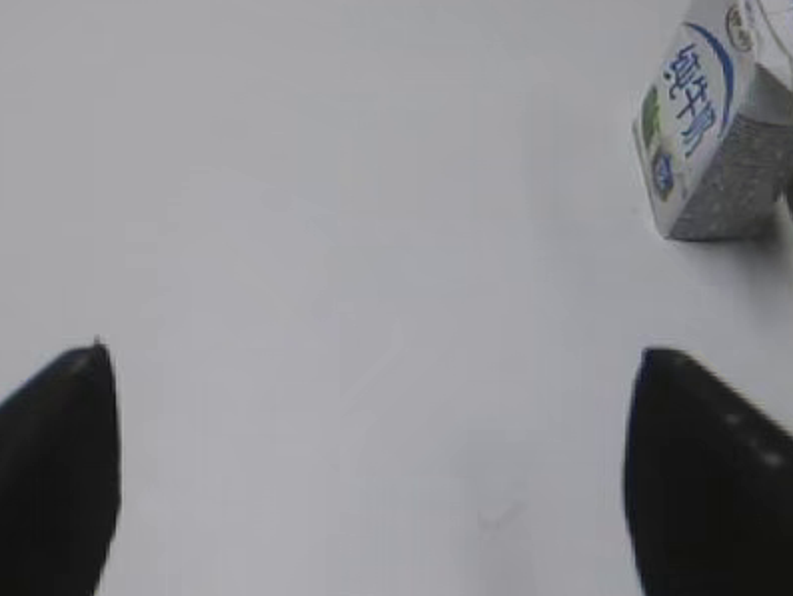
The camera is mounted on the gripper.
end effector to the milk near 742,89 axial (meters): 0.241
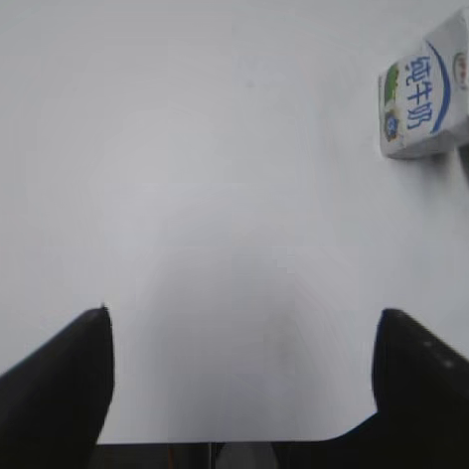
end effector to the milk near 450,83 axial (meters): 0.189
